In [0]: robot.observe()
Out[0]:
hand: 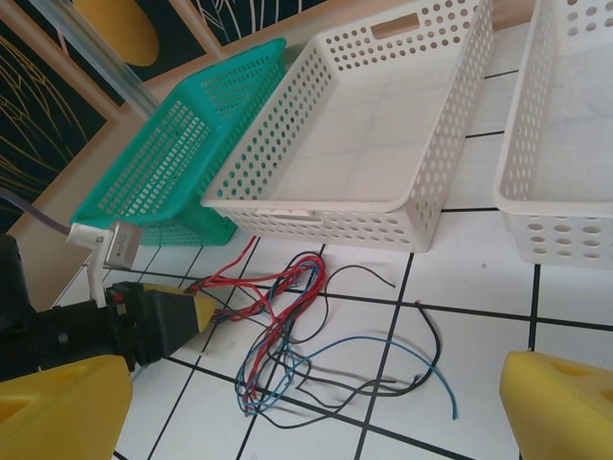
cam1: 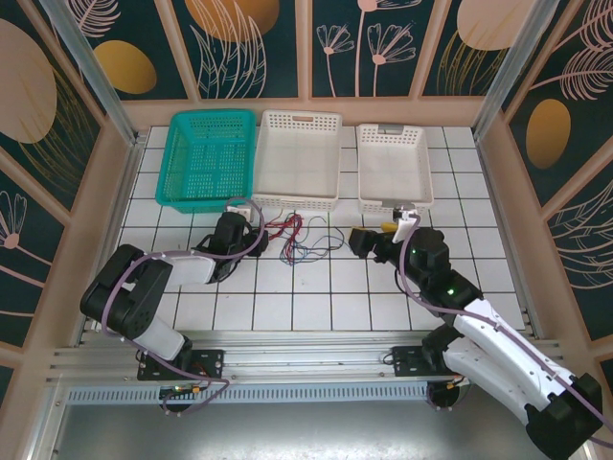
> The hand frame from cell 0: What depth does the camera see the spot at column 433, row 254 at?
About 33.2 centimeters.
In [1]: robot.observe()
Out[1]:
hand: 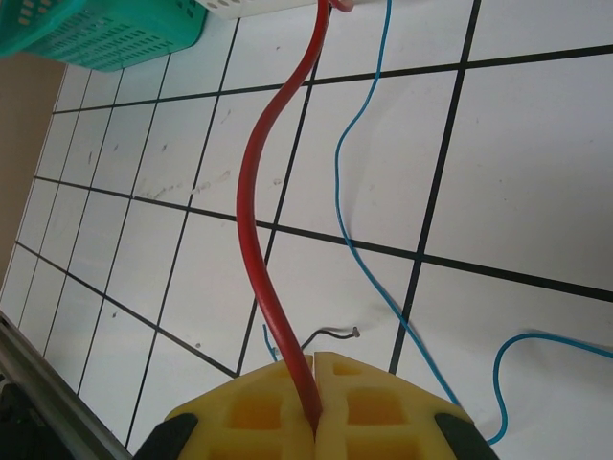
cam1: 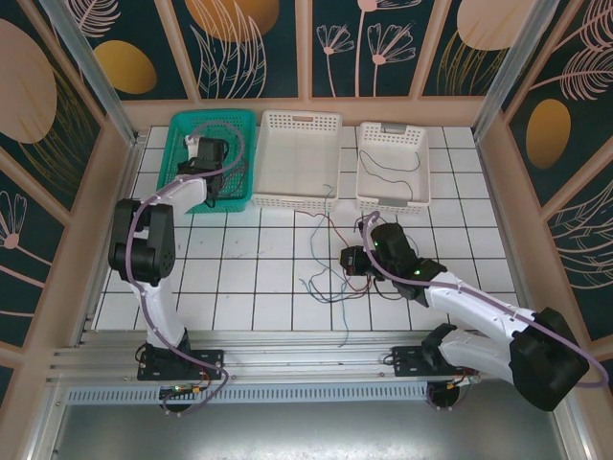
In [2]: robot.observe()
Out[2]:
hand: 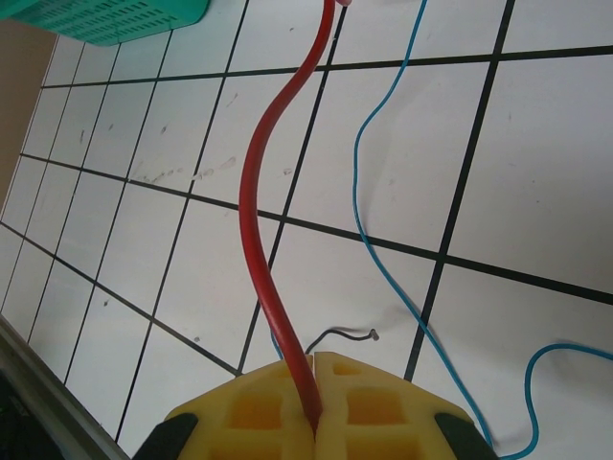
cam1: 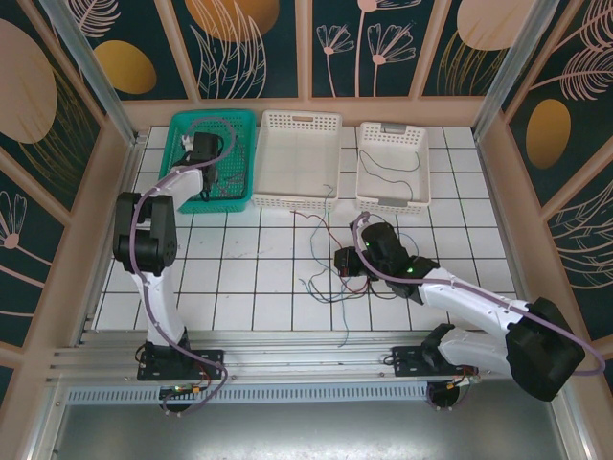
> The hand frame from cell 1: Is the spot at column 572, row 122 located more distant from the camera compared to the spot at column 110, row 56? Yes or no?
No.
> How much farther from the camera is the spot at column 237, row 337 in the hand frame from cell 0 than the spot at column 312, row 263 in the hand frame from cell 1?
16.6 centimeters.
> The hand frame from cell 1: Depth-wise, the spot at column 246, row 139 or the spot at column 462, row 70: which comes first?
The spot at column 462, row 70.
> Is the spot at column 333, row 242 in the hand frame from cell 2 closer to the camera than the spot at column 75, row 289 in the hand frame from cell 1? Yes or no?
Yes.
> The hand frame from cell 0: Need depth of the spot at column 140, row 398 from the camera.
About 40.5 centimeters.
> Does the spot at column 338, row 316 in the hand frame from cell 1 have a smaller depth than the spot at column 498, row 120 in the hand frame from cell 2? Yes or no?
No.
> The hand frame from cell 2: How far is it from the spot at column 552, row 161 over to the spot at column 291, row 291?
About 14.5 centimeters.
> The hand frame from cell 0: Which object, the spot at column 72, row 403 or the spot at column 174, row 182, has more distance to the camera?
The spot at column 174, row 182.
